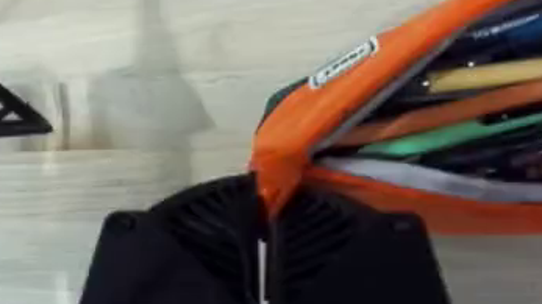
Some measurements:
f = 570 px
The scene depth at the bag at (486,98) is 0.246 metres.
The pens at (534,75) lie at roughly 0.247 metres from the camera.
Of the point at (13,58) and the point at (247,125), the camera is closer to the point at (247,125).
The estimated depth of the point at (77,137) from the camera is 0.374 metres.
Seen from the camera, the point at (281,64) lies at a depth of 0.331 metres.
The vector from the bag at (486,98) to the pens at (534,75) has a length of 0.023 metres.
The point at (453,122) and the point at (7,95) sit about 0.182 metres from each other.
